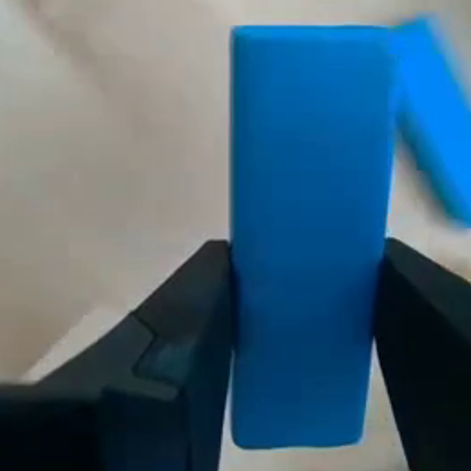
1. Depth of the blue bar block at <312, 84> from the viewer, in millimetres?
The distance between the camera and the blue bar block at <312, 84> comes out to 82 millimetres.
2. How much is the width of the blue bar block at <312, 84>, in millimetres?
Edge to edge, the blue bar block at <312, 84> spans 23 millimetres.
